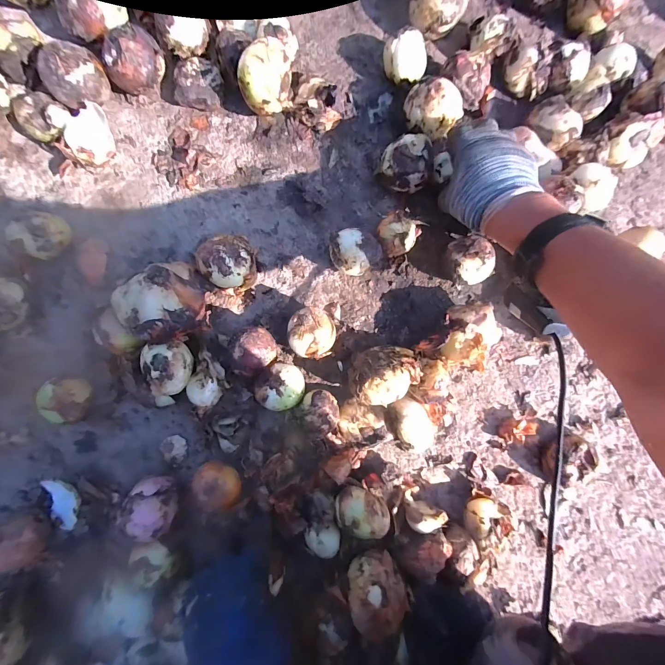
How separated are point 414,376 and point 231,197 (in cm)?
33.8

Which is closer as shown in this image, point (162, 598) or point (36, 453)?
point (162, 598)

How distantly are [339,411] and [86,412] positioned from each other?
312 mm

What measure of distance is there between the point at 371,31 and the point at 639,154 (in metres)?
0.416

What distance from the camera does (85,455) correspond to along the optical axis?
1.322 feet

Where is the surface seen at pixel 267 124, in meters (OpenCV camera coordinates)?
(-0.092, -0.293, 0.457)

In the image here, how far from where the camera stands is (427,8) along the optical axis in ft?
1.411

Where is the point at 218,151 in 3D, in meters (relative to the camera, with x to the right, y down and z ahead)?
(-0.157, -0.249, 0.447)

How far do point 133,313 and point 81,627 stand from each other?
14.47 inches

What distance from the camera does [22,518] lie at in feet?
1.206

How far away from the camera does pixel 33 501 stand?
1.292 ft

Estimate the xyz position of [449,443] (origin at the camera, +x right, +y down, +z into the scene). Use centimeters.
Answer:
(15.7, 14.9, 43.6)

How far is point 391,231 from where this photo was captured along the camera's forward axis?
0.405 meters

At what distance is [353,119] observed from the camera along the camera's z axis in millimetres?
465

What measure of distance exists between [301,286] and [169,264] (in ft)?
0.536

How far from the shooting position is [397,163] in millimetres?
411

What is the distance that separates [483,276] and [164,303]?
1.252ft

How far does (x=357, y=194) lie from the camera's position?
0.453m

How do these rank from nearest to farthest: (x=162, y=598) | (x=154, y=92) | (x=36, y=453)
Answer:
(x=162, y=598) → (x=36, y=453) → (x=154, y=92)

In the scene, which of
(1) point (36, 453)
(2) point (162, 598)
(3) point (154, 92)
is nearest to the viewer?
(2) point (162, 598)

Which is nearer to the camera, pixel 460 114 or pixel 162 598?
pixel 162 598

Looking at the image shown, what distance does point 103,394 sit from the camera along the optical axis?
1.344 feet

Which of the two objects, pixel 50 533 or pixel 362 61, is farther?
pixel 362 61
